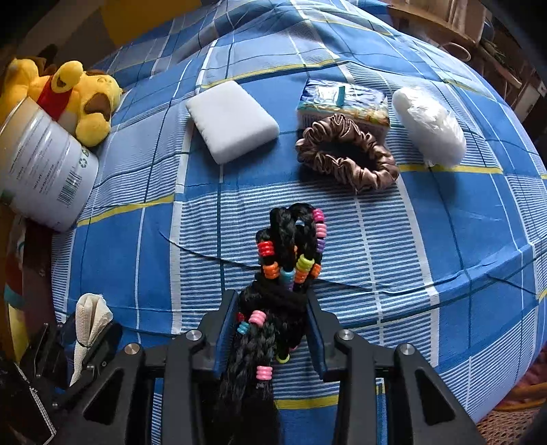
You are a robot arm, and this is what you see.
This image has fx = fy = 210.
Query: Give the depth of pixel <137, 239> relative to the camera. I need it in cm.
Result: about 15 centimetres
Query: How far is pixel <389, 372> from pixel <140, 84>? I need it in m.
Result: about 0.47 metres
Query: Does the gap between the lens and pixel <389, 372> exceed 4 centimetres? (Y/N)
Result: Y
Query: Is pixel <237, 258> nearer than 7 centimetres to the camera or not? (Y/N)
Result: N
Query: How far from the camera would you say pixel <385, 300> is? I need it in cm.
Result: about 11 centimetres
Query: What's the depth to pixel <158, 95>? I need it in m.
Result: about 0.22 metres
